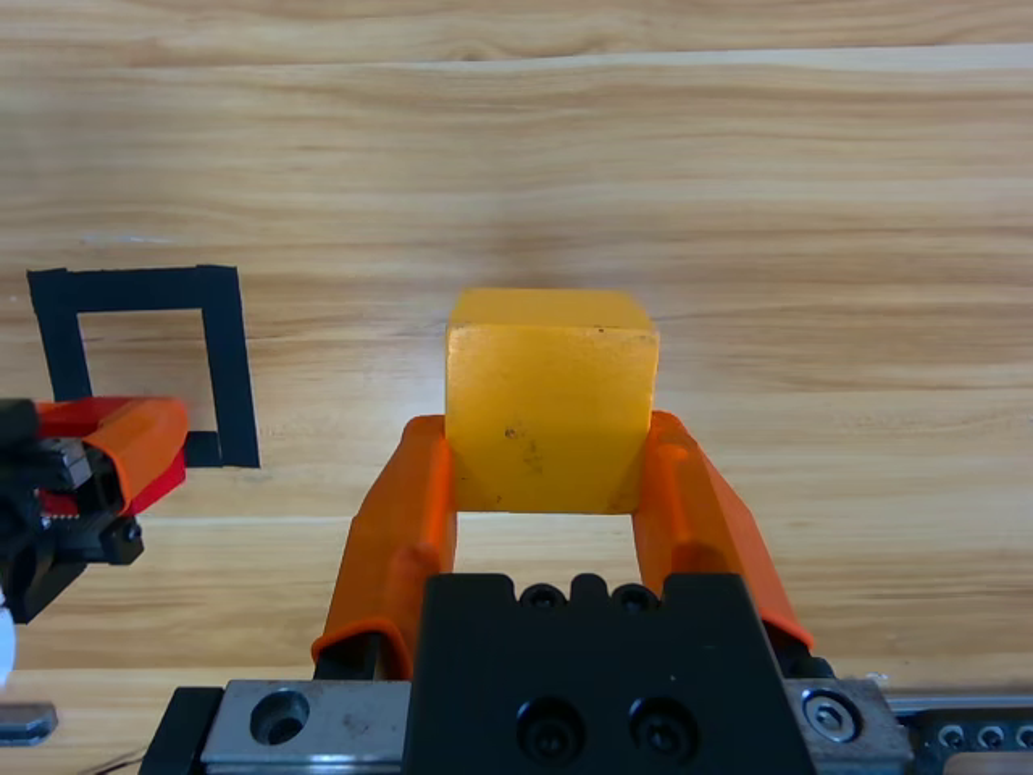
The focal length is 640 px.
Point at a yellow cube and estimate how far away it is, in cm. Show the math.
Pixel: (551, 370)
Opposite edges: (445, 398), (650, 402)
Size in pixels = √((650 − 445)² + (402 − 398)²) = 205 px
Real size ≈ 4.0 cm
Depth = focal length × real size / size in pixels = 640 × 4.0 / 205 = 12.5 cm
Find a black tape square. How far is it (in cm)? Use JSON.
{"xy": [66, 294], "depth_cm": 30.4}
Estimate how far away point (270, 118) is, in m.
0.284
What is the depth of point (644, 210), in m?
0.294
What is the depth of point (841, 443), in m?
0.323
